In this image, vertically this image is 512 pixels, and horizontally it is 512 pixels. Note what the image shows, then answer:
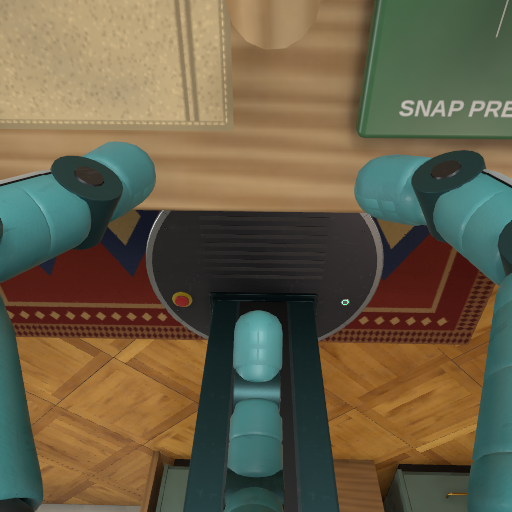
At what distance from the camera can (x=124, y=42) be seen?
20.3 centimetres

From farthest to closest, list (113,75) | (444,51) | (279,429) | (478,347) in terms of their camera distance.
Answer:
(478,347), (113,75), (444,51), (279,429)

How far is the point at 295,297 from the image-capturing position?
38.48 inches

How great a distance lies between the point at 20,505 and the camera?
2.03 inches

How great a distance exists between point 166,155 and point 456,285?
4.071ft

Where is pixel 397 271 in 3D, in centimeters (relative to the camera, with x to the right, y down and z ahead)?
(42.1, 4.6, 125.0)

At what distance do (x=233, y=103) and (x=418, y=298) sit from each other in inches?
48.40

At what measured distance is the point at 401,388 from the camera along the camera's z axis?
1599 millimetres

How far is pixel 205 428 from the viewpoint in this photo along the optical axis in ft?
2.362

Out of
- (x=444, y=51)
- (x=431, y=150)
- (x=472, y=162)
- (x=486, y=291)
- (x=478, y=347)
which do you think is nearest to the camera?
(x=472, y=162)

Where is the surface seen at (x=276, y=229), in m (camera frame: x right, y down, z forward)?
(0.043, -0.055, 0.872)

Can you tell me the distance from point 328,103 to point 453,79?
2.34 inches

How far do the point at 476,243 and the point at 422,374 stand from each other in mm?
1627

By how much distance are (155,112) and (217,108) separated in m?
0.033

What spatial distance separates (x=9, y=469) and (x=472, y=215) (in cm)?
9.1

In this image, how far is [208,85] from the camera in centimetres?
21.5

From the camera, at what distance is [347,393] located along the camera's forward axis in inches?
63.97

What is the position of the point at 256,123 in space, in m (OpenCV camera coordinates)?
(0.000, -0.071, 0.226)

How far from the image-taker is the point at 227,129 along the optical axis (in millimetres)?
228

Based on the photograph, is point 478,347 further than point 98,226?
Yes

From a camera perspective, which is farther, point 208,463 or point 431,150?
point 208,463

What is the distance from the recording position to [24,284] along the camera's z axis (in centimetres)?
131.3
